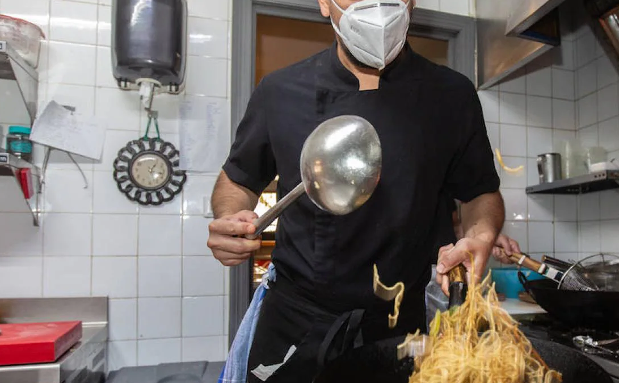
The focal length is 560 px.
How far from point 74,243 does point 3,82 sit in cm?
77

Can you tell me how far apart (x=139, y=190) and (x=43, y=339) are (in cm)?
88

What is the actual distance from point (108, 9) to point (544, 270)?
2317 mm

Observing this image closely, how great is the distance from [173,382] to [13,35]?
63.2 inches

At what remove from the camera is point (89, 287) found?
272 centimetres

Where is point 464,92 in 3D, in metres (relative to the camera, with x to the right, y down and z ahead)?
(0.48, -0.31, 1.69)

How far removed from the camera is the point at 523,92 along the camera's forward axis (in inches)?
125

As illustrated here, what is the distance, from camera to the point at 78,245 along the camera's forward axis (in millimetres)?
2726

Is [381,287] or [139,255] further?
[139,255]

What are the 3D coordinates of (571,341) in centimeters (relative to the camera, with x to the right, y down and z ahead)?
(87, 50, 172)

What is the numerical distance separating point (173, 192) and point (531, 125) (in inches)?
80.4

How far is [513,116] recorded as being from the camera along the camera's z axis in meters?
3.16

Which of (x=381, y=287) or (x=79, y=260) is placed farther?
(x=79, y=260)

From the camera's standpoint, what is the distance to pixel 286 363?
5.02 ft

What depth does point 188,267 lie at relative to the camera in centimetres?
279

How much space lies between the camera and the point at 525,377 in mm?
1165

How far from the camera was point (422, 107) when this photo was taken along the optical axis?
64.1 inches

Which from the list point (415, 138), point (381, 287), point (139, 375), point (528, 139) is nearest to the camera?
point (381, 287)

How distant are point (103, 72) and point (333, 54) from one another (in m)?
1.49

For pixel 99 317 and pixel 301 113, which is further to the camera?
pixel 99 317

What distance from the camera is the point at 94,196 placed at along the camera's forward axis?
9.04ft

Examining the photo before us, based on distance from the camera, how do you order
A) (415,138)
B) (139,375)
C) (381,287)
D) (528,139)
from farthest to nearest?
(528,139), (139,375), (415,138), (381,287)

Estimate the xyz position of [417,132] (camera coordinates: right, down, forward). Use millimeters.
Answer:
(317, -172, 1585)
